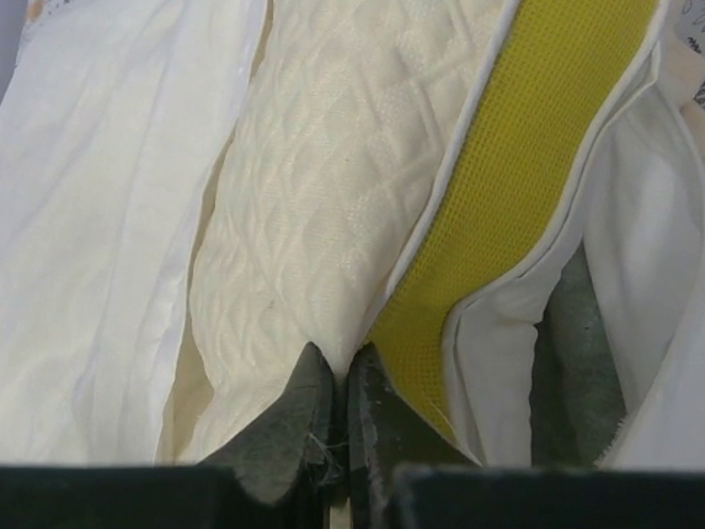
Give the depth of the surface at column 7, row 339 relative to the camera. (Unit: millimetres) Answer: 419 millimetres.
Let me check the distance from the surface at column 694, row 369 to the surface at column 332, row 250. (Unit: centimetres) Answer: 14.7 centimetres.
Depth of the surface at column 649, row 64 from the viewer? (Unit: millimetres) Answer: 147 millimetres.
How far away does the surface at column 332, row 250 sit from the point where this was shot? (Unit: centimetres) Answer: 13.1 centimetres.
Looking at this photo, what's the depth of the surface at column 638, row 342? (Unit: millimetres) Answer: 213 millimetres.
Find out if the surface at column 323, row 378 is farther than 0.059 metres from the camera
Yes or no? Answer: Yes.
